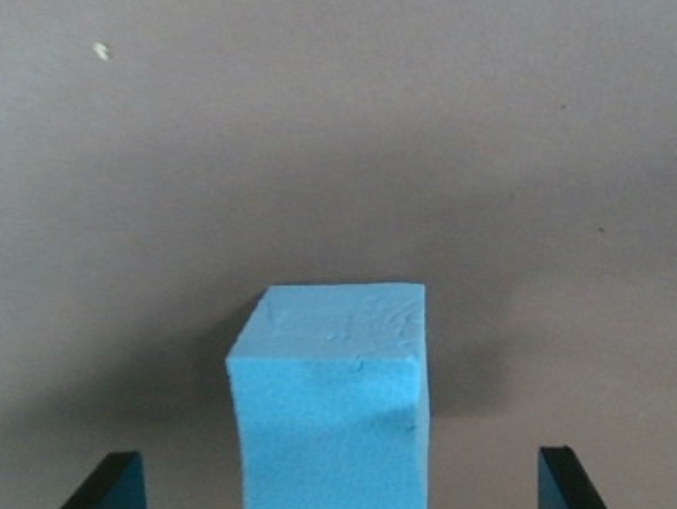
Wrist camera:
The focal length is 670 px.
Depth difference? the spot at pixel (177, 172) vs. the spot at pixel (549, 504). roughly 0.106 metres
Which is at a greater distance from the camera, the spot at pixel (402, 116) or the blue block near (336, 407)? the spot at pixel (402, 116)
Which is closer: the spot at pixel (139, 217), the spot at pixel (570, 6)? the spot at pixel (570, 6)
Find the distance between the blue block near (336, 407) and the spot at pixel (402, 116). roughly 0.100 metres
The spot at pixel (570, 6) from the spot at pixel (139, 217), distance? roughly 0.169 metres
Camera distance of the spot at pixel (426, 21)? roughly 0.217 metres
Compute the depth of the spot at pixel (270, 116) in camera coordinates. roughly 0.234 metres
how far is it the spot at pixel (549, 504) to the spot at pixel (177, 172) roughly 0.168 metres
